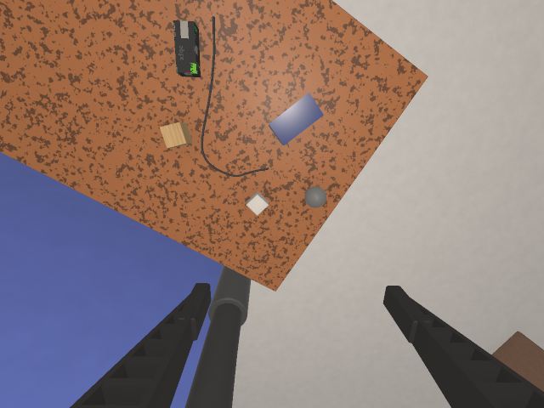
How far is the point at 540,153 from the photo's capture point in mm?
1349

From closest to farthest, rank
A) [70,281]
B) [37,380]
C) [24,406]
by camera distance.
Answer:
[24,406] → [37,380] → [70,281]

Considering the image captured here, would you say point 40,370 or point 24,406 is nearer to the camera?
point 24,406

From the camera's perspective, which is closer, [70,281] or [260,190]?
[260,190]

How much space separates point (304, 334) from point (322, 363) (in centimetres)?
31.6

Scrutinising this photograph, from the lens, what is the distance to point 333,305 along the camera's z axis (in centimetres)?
160.9

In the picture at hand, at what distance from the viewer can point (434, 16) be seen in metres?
1.145

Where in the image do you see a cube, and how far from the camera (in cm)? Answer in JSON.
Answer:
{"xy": [257, 203], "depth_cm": 44.3}

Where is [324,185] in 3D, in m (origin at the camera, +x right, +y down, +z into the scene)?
(0.107, -0.037, 0.469)

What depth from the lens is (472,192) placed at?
140.5cm

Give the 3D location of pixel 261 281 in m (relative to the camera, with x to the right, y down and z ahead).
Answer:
(-0.024, 0.179, 0.527)

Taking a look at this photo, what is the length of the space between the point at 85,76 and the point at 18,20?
4.83 inches

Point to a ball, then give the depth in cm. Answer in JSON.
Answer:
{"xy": [315, 197], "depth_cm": 43.1}

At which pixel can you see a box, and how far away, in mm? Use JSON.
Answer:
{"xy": [187, 48], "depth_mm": 373}

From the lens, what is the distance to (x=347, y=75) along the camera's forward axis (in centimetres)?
41.3

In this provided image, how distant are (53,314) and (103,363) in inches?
5.47

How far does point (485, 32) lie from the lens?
3.839 feet

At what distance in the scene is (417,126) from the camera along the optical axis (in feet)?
4.227

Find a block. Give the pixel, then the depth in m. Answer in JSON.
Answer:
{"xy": [296, 119], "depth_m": 0.385}

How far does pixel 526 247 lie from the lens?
4.992ft

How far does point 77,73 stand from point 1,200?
46.0 centimetres
